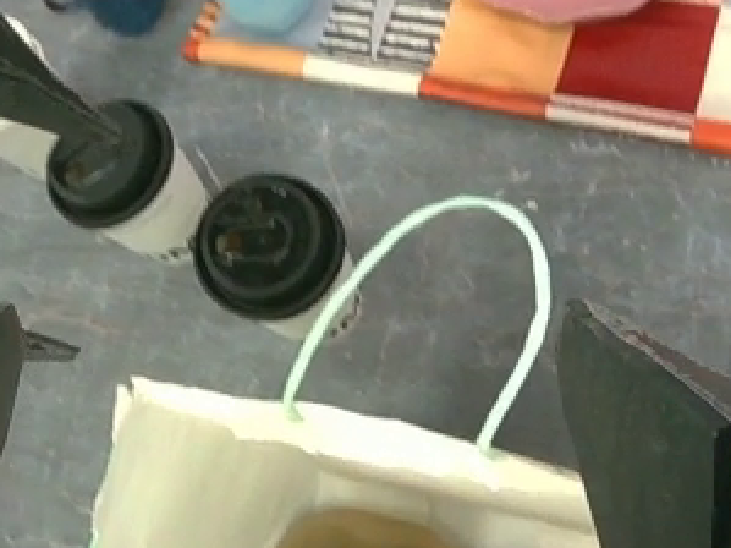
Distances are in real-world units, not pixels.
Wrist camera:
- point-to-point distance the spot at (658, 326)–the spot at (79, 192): 364 mm
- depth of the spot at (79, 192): 581 mm
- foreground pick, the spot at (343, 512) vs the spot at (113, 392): The spot at (343, 512)
